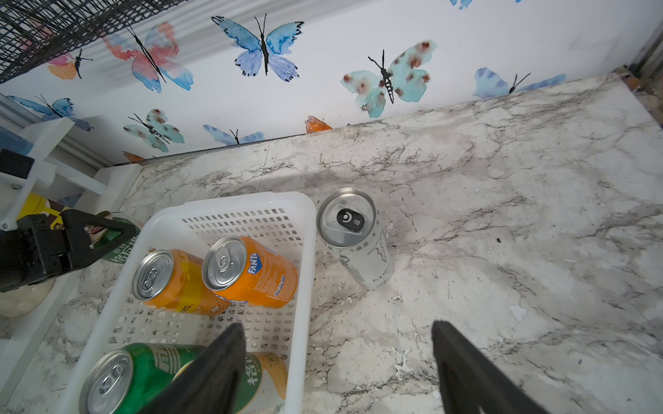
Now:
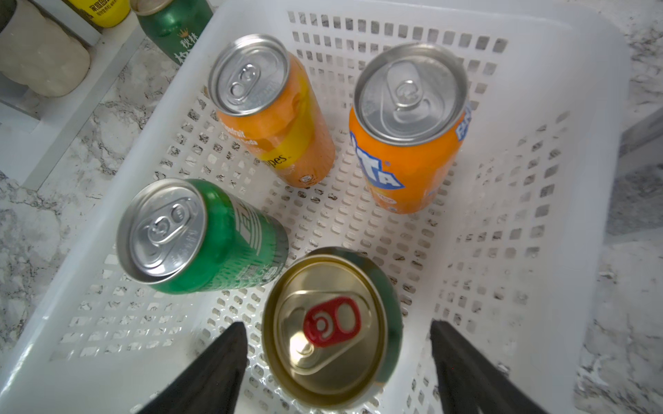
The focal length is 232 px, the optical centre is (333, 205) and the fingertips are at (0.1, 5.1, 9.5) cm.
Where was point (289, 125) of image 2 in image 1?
[180, 290]
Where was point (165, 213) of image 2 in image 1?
[109, 374]
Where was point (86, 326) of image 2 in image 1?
out of view
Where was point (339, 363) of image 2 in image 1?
out of view
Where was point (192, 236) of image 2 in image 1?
[125, 381]
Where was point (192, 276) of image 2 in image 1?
[127, 406]
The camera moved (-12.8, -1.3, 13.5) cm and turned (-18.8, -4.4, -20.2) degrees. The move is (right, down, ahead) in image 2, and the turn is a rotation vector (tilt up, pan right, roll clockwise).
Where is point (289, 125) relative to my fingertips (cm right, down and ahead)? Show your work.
Same point in image 1: (180, 290)
Lens distortion: small
Corrected for the turn = (180, 290) rotated by (18.8, 4.4, 20.2) degrees = (202, 160)
Shift in x = 202 − 289 = -87 px
Pixels from centre = 202 − 333 = -131 px
Depth = (focal length × move right − pixels from centre × move ahead) ÷ shift = (232 × (-12.8) − (-131) × 13.5) ÷ (-87) = (-2969.6 − (-1768.5)) ÷ (-87) = -1201.1 ÷ (-87) = 13.8 cm
Right of the camera ≈ -2.6 cm
Down from the camera ≈ -4.5 cm
From the fingertips = (right, down, depth) − fingertips = (-2.6, -4.5, 13.8) − (0.1, 5.1, 9.5) = (-2.7, -9.6, 4.3) cm
If I closed now, would that point be between the fingertips? no
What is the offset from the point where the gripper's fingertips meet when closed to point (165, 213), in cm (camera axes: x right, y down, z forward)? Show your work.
Same point in image 1: (109, 374)
Lens distortion: small
Corrected for the turn = (109, 374) rotated by (18.8, 4.4, 20.2) degrees = (138, 206)
Shift in x = 138 − 165 = -27 px
Pixels from centre = 138 − 333 = -195 px
Depth = (focal length × move right − pixels from centre × move ahead) ÷ shift = (232 × (-12.8) − (-195) × 13.5) ÷ (-27) = (-2969.6 − (-2632.5)) ÷ (-27) = -337.1 ÷ (-27) = 12.5 cm
Right of the camera = (x − centre x) × depth ÷ focal length = (165 − 333) × 12.5 ÷ 232 = -9.1 cm
Down from the camera = (y − centre y) × depth ÷ focal length = (213 − 205) × 12.5 ÷ 232 = 0.4 cm
From the fingertips = (right, down, depth) − fingertips = (-9.1, 0.4, 12.5) − (0.1, 5.1, 9.5) = (-9.2, -4.7, 3.0) cm
If I closed now, would that point be between the fingertips? no
